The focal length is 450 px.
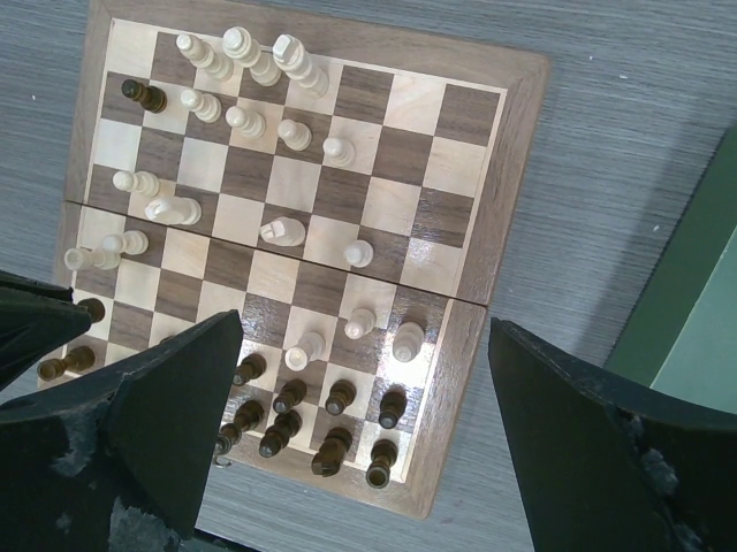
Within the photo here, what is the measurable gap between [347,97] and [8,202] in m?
0.274

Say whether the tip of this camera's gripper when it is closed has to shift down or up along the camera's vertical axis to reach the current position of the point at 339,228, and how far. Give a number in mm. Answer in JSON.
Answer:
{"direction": "up", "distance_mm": 46}

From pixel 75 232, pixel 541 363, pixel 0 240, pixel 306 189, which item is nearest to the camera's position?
pixel 541 363

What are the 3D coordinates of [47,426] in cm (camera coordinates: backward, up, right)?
(-6.2, -2.1, -4.5)

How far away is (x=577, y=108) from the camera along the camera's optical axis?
0.266 metres

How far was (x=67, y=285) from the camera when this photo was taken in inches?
12.03

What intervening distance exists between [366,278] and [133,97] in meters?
0.172

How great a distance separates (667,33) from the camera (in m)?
0.255

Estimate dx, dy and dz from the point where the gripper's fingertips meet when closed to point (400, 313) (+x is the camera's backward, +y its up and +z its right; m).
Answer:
(-0.119, -0.005, 0.021)

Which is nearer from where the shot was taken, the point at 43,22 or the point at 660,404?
the point at 660,404

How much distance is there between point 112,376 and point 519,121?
0.234m

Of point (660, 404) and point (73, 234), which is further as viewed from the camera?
point (73, 234)

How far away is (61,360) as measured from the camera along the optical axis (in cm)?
28.8

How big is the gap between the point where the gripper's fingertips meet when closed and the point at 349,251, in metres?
0.099

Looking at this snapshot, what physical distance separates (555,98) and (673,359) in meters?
0.171

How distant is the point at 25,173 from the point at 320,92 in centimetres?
24.0

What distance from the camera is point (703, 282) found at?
0.211 meters

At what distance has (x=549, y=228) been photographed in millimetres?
275

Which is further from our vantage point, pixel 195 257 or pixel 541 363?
pixel 195 257

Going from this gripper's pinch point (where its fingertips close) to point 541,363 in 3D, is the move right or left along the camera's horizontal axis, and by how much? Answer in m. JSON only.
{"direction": "right", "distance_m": 0.043}

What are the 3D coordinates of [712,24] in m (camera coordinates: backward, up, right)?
(-0.251, 0.141, 0.192)

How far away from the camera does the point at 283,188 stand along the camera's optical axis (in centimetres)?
27.3

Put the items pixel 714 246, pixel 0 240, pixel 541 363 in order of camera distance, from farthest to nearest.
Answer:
1. pixel 0 240
2. pixel 714 246
3. pixel 541 363

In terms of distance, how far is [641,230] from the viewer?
266 mm

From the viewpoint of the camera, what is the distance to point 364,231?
268 mm

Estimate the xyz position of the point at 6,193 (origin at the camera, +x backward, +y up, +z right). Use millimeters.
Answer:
(-336, 62, -274)

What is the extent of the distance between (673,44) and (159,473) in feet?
1.054
